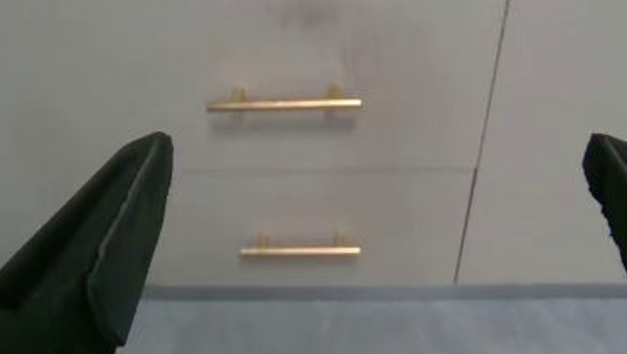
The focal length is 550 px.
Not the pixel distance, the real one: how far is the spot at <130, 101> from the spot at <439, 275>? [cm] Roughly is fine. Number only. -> 49
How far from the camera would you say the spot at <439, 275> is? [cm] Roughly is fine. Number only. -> 80
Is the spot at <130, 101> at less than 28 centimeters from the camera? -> No.
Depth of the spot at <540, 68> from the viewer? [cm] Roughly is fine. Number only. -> 54
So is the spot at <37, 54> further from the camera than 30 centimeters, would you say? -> Yes.
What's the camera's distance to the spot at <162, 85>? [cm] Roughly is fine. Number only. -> 56
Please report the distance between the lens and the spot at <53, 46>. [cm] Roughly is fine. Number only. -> 53
